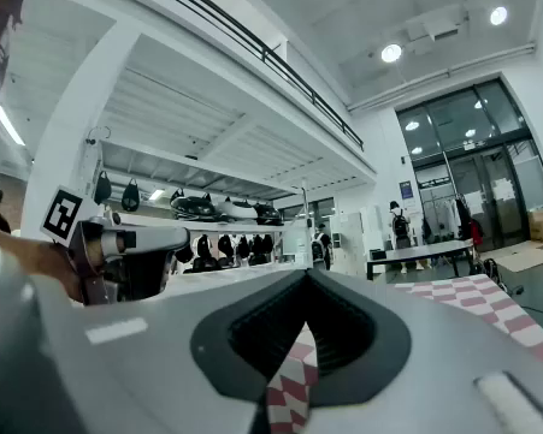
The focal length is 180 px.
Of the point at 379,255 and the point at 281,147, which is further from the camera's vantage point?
the point at 281,147

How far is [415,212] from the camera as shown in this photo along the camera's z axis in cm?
354.3

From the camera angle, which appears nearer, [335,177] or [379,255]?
[379,255]

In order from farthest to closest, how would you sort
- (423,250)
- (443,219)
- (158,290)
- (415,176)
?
(415,176)
(443,219)
(423,250)
(158,290)

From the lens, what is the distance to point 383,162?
4153mm

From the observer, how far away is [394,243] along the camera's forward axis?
3.31m

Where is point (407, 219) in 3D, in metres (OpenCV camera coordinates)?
(3.036, 0.168, 3.425)

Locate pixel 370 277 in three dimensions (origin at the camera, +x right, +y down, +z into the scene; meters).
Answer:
(0.997, 0.670, 1.722)

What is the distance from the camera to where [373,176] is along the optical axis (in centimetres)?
419.8

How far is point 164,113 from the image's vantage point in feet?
6.72

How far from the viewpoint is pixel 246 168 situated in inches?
152.41

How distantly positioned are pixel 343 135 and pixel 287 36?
2487 millimetres

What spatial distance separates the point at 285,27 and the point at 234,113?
2448 millimetres

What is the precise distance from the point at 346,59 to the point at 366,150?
2.75 metres

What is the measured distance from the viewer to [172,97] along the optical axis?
70.90 inches

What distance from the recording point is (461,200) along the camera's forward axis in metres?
2.71

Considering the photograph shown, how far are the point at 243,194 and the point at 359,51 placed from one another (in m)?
4.92

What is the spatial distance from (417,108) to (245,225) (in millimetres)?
5740

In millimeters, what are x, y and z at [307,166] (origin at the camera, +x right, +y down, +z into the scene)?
(771, -1096, 3790)

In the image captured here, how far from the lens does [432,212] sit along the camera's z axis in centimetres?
322.7

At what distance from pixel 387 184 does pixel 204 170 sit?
4495mm

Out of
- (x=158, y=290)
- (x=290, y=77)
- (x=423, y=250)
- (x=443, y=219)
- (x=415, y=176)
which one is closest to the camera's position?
(x=158, y=290)
